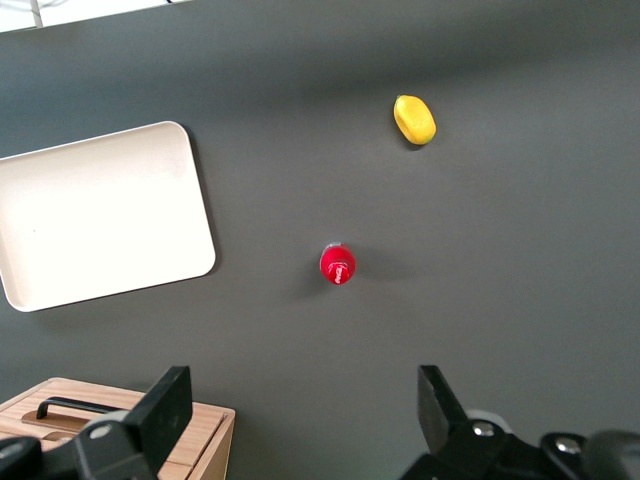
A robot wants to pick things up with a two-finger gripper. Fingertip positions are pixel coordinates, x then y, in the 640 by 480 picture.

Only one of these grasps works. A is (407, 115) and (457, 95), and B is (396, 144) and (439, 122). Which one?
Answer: B

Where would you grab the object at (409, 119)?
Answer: [[391, 137], [432, 105]]

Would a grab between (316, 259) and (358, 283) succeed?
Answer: Yes

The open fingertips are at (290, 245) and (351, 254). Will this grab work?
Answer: No

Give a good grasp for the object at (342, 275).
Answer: [[314, 271], [357, 262]]

